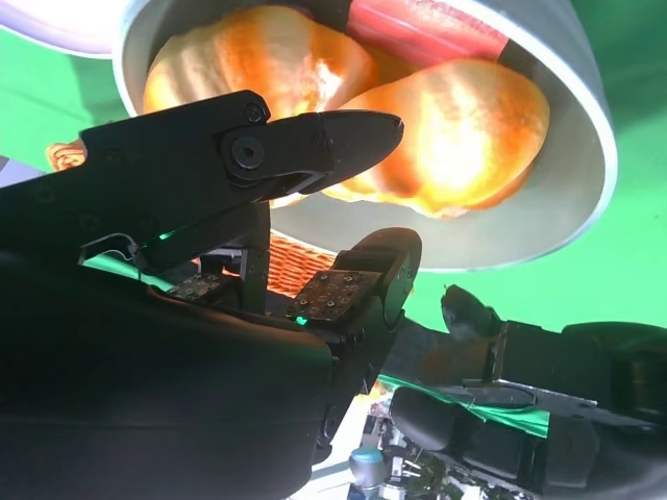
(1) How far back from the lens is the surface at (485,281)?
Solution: Roughly 19.3 in.
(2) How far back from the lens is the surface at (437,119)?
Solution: Roughly 6.6 in.
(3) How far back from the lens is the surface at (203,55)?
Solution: Roughly 6.2 in.
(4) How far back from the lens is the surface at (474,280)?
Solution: Roughly 19.5 in.
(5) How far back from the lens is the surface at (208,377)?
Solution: Roughly 3.0 in.
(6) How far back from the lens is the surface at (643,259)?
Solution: Roughly 13.5 in.
